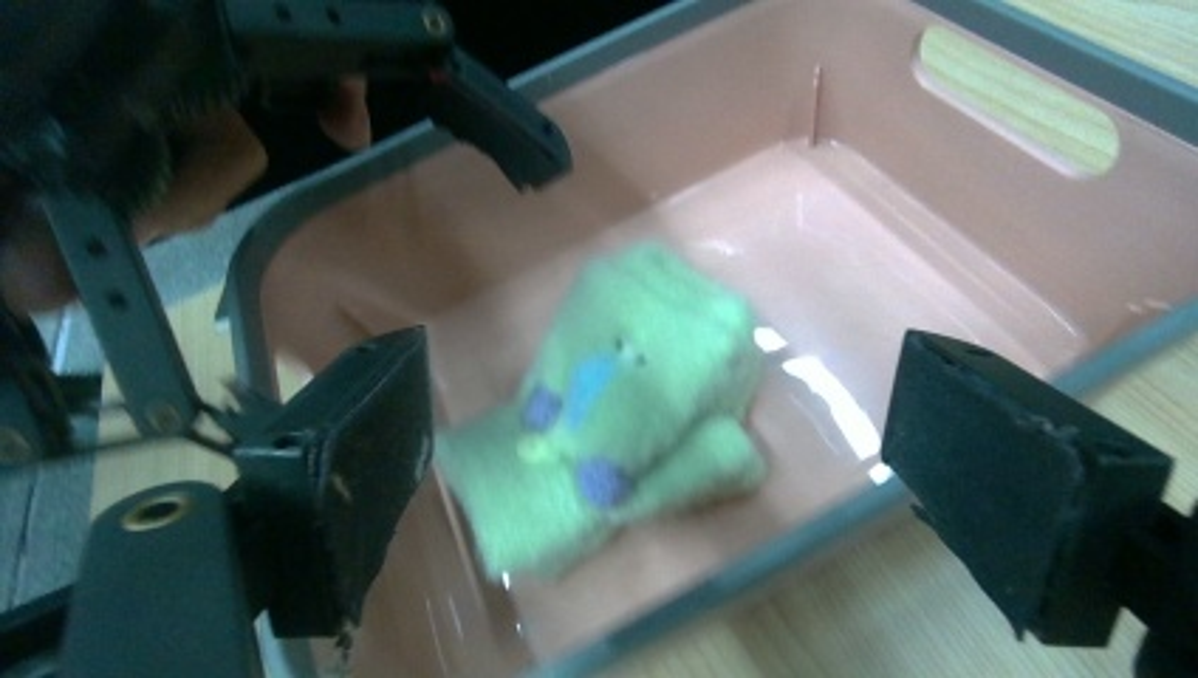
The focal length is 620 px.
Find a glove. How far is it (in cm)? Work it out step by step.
Location: (623, 394)
Endpoints: (441, 477), (754, 338)
Span in pixels = sqrt((754 - 441)**2 + (477 - 338)**2) = 342 px
True span ~ 10.9 cm
Distance = focal length * true span / span in pixels = 620 * 10.9 / 342 = 19.8 cm
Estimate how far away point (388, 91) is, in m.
0.16
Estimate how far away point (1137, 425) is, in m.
0.20
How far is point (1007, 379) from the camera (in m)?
0.08
